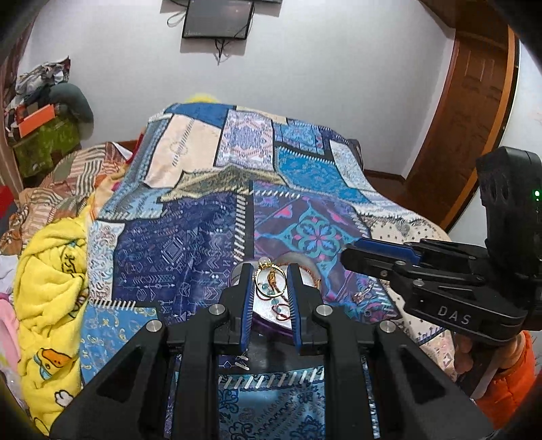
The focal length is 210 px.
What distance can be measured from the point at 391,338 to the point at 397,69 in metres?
1.968

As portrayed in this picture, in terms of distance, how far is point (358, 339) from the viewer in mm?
62

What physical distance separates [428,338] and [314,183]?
0.448m

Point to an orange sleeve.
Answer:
[504,382]

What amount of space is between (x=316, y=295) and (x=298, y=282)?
13 mm

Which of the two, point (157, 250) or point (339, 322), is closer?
point (339, 322)

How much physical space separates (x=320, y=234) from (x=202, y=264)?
0.557 feet

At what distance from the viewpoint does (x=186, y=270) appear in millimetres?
216

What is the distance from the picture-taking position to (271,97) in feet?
4.129

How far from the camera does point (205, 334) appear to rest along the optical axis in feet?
0.221

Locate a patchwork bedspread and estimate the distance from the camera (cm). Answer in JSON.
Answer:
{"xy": [189, 244], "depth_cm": 23.7}

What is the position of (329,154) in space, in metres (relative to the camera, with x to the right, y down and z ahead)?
(0.208, -0.227, 0.703)

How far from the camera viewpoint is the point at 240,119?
0.660 metres

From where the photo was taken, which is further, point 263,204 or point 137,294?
point 263,204

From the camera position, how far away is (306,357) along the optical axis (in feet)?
0.551

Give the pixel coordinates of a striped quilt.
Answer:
(68, 179)

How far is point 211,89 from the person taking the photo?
3.701 ft

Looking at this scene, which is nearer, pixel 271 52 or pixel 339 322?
pixel 339 322

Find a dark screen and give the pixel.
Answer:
[218,18]

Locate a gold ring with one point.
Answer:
(271, 282)

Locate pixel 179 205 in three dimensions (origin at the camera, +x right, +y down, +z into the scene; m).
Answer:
(-0.142, -0.020, 0.298)

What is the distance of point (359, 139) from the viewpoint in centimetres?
161.8
